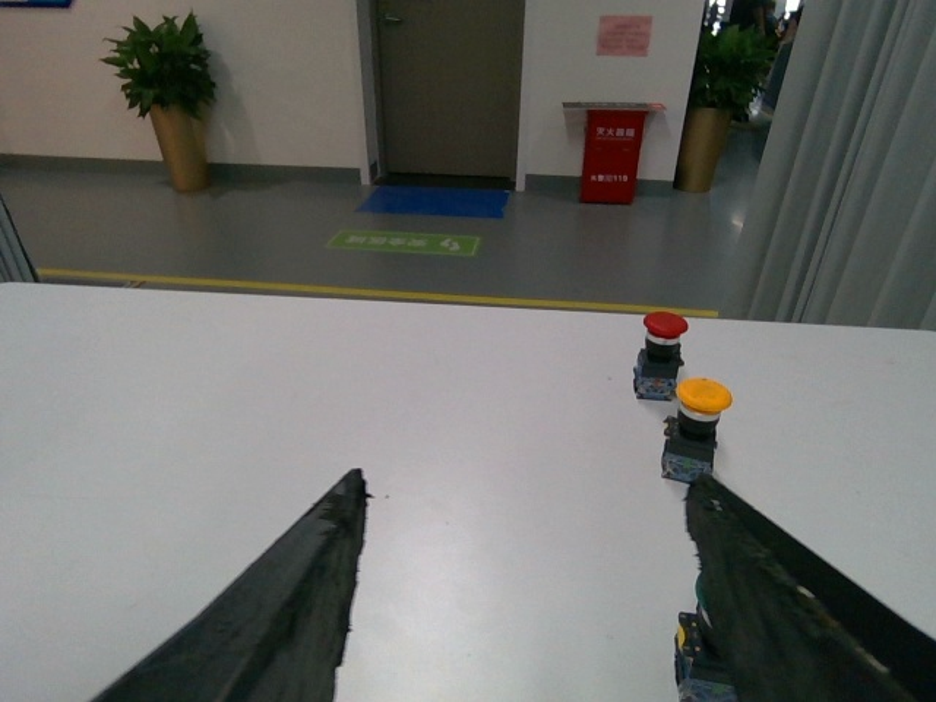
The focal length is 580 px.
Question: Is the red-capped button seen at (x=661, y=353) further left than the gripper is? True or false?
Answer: false

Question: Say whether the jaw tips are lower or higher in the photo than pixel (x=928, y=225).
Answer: lower

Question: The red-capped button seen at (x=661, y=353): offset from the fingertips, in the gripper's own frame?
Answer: right: 156 millimeters / down: 177 millimeters / forward: 360 millimeters

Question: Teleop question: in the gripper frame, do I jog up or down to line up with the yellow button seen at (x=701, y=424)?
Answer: down

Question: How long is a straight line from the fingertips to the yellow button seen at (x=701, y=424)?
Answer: around 341 millimeters

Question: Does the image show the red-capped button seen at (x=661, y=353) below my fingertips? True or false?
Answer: false

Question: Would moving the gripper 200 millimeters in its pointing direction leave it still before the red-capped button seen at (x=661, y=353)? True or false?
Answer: true

